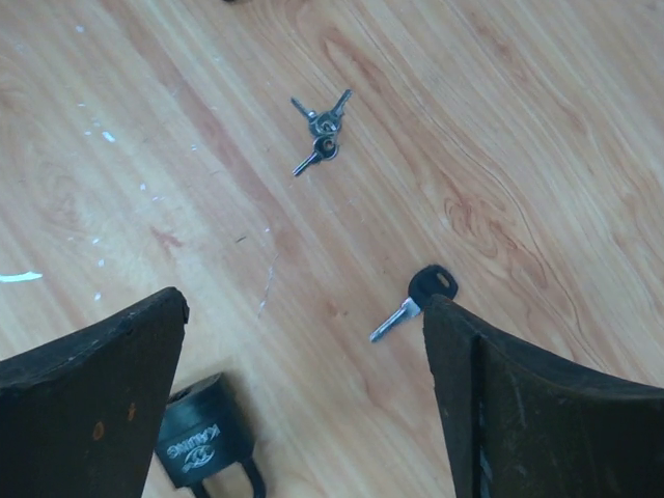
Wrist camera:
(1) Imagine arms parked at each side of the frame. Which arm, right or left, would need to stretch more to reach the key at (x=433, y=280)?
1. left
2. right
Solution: 1
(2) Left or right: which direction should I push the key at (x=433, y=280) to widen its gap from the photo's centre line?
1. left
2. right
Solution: 2
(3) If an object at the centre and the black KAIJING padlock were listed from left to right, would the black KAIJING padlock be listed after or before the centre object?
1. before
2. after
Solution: 1
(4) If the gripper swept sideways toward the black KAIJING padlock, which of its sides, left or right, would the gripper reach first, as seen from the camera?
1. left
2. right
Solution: 2
